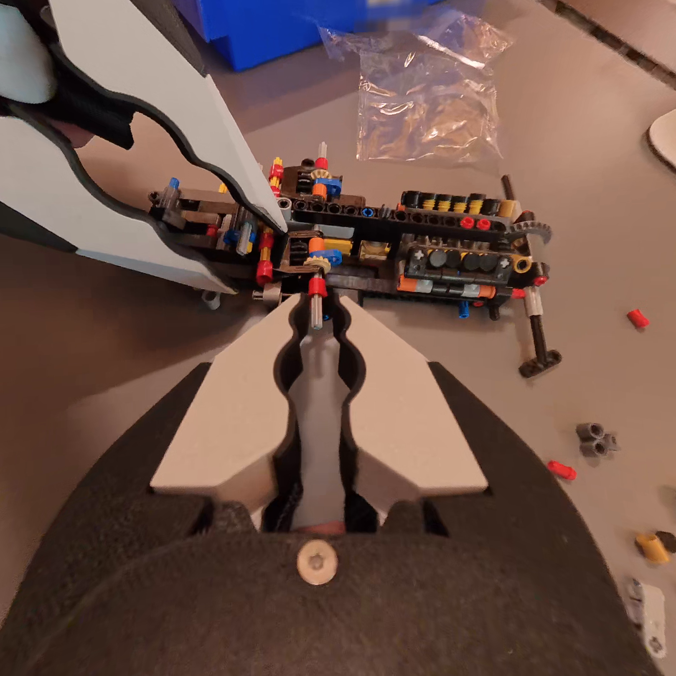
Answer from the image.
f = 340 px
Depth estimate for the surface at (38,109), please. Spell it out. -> one hundred sixteen millimetres
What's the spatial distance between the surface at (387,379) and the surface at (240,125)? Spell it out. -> two hundred sixteen millimetres
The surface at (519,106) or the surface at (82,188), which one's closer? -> the surface at (82,188)
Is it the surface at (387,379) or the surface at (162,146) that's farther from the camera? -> the surface at (162,146)
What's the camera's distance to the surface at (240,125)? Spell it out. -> two hundred nineteen millimetres
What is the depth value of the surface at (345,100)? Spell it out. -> two hundred thirty-seven millimetres
